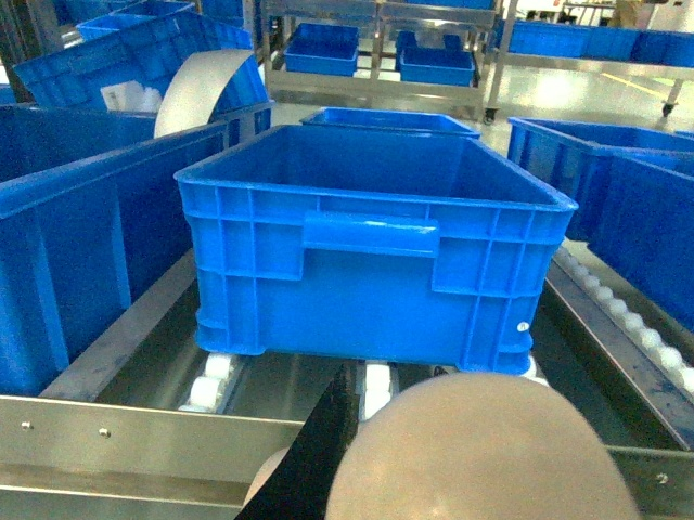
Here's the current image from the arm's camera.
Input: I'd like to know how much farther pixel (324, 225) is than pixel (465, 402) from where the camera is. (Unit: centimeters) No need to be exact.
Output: around 25 centimeters
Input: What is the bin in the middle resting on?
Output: It rests on a metal rack fitted with rows of small white rollers.
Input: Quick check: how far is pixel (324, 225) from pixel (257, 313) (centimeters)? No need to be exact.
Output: around 11 centimeters
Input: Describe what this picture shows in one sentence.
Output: Several plastic storage bins sit on metal racking, with a pale rounded object close to the camera at the bottom.
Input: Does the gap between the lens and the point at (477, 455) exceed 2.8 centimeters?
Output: yes
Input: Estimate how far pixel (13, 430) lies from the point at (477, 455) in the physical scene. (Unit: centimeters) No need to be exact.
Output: around 38 centimeters
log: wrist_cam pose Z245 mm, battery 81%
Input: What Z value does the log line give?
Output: The log line gives a Z value of 245 mm.
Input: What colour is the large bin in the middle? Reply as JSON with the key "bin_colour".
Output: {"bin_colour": "blue"}
